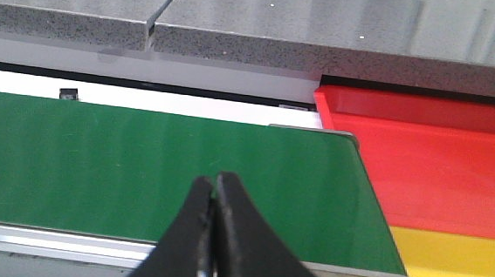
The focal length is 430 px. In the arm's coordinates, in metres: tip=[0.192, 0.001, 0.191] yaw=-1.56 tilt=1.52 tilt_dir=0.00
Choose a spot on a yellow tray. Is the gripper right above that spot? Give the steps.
Yellow tray: pixel (451, 266)
Spot straight below the gripper: below the picture
Gap right in the picture: about 0.191 m
Gap up in the picture: about 0.160 m
Picture right, in the arm's axes = (cos(yaw), sin(yaw)) = (cos(-1.56), sin(-1.56)) = (0.011, -1.000)
Picture up, in the arm's axes = (-sin(yaw), cos(yaw)) = (1.000, 0.011)
Move = gap right * picture right + gap up * picture up = 0.191 * (0.011, -1.000) + 0.160 * (1.000, 0.011) = (0.162, -0.189) m
Goal = tip + move = (0.192, 0.001) + (0.162, -0.189) = (0.354, -0.188) m
Distance to move = sqrt(0.162^2 + (-0.189)^2) = 0.249 m
Lined up (within 0.02 m)? 0.249 >= 0.02, so no
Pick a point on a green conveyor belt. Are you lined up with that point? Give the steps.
Green conveyor belt: pixel (28, 161)
Spot straight below the gripper: below the picture
Gap right in the picture: about -0.127 m
Gap up in the picture: about 0.163 m
Picture right, in the arm's axes = (cos(yaw), sin(yaw)) = (cos(-1.56), sin(-1.56)) = (0.011, -1.000)
Picture up, in the arm's axes = (-sin(yaw), cos(yaw)) = (1.000, 0.011)
Move = gap right * picture right + gap up * picture up = -0.127 * (0.011, -1.000) + 0.163 * (1.000, 0.011) = (0.162, 0.129) m
Goal = tip + move = (0.192, 0.001) + (0.162, 0.129) = (0.354, 0.130) m
Distance to move = sqrt(0.162^2 + 0.129^2) = 0.207 m
Lined up (within 0.02 m)? 0.207 >= 0.02, so no
